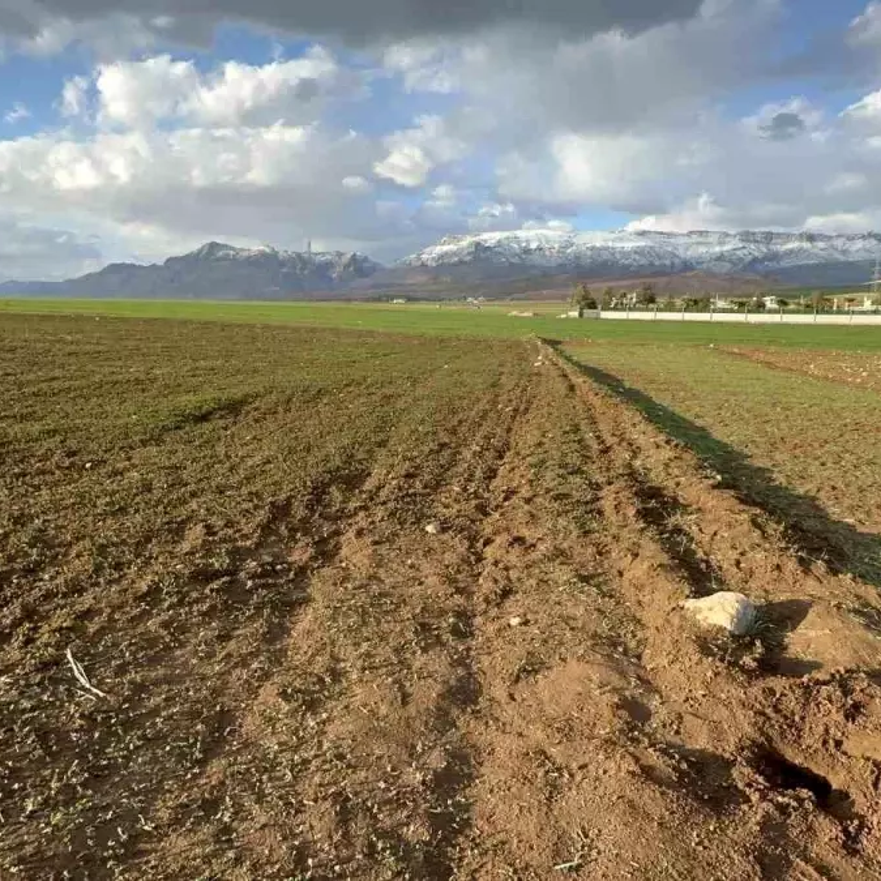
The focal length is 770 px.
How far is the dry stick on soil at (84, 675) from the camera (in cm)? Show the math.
Endpoints: (66, 648), (105, 698)
Real size: about 41.6 cm
Size in the image = sqrt((105 - 66)^2 + (698 - 648)^2) = 63 px
Distance from the camera = focal length * real size / size in the image = 770 * 41.6 / 63 = 508.4 cm
